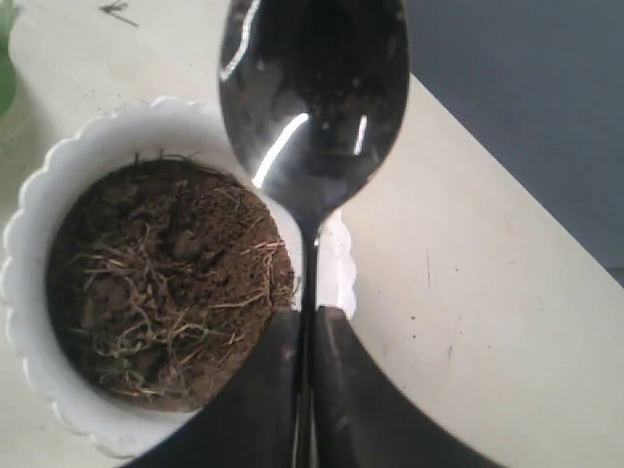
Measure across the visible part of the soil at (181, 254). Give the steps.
Physical size ≈ 9.4 cm
Opposite edges: (85, 376), (238, 183)
Size in pixels = √((238 − 85)² + (376 − 183)²) = 246 px
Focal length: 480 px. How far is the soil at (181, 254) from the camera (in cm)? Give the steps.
Depth = focal length × physical size ÷ size in pixels = 480 × 9.4 ÷ 246 = 18.3 cm
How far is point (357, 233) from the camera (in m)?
0.315
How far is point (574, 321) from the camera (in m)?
0.426
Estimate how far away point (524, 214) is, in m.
0.423
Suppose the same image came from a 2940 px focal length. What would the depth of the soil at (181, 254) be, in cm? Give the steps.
Depth = focal length × physical size ÷ size in pixels = 2940 × 9.4 ÷ 246 = 112.3 cm
